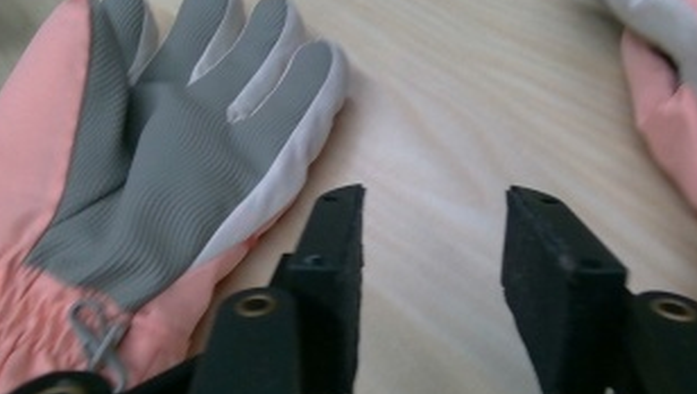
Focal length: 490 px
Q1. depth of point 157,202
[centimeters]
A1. 15.6 centimeters.

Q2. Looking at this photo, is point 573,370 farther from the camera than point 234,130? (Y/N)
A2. N.

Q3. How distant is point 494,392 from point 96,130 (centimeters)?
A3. 15.1 centimeters.

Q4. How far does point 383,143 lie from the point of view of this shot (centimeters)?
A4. 19.9 centimeters.

